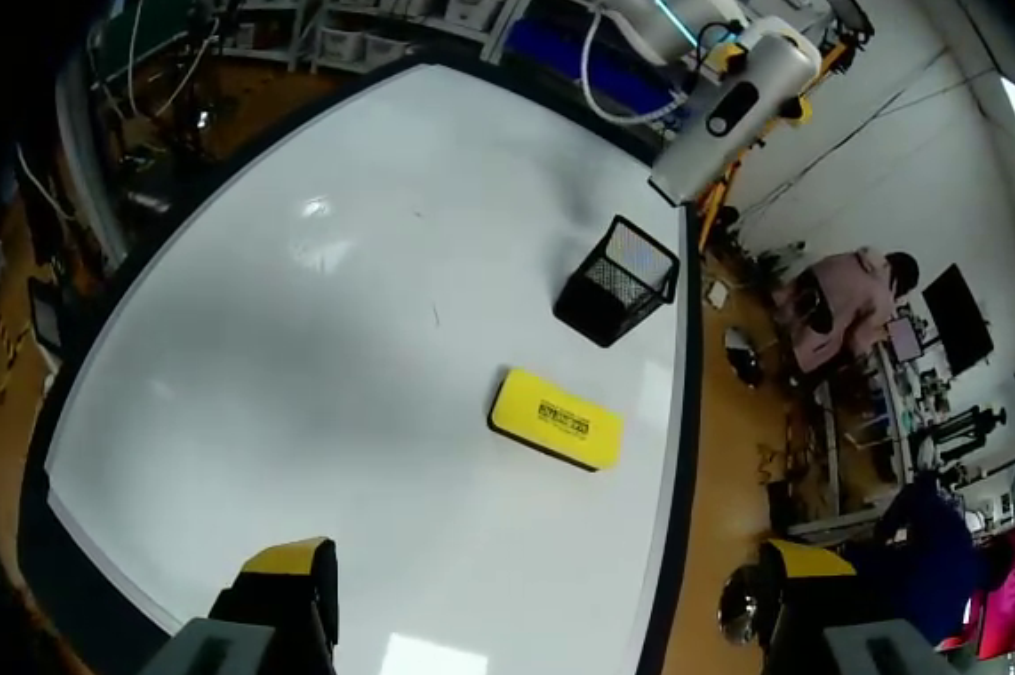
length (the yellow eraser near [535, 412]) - 11 centimetres
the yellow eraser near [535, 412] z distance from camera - 29 centimetres
